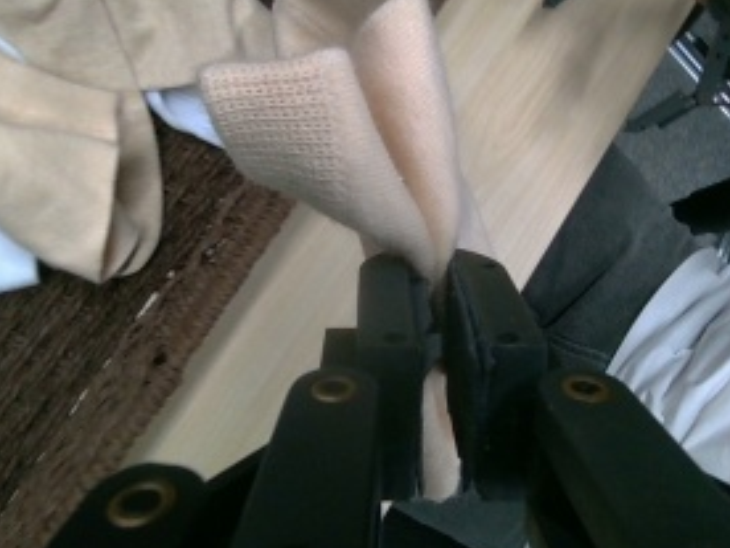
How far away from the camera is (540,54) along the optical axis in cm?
38.5

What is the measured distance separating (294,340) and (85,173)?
14.0cm

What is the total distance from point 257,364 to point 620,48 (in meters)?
0.338

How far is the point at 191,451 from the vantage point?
305 millimetres

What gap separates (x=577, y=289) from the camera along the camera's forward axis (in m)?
0.498

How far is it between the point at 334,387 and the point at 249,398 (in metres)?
0.256

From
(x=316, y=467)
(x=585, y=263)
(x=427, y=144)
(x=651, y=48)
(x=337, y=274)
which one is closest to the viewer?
(x=316, y=467)

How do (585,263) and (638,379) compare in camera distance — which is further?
(585,263)

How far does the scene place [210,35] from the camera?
10.70 inches

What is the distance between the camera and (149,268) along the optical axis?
291 millimetres

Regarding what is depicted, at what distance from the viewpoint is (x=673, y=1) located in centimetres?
42.9

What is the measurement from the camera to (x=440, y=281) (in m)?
0.116

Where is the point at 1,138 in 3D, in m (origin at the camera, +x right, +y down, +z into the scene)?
(-0.142, -0.053, 0.224)

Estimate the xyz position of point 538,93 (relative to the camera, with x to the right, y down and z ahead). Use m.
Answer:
(0.117, -0.122, 0.384)

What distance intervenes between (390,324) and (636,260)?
46.6 cm

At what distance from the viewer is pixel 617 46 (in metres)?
0.409

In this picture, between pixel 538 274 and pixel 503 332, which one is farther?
pixel 538 274

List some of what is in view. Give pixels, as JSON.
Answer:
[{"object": "peach knitted cloth", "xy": [368, 115]}]
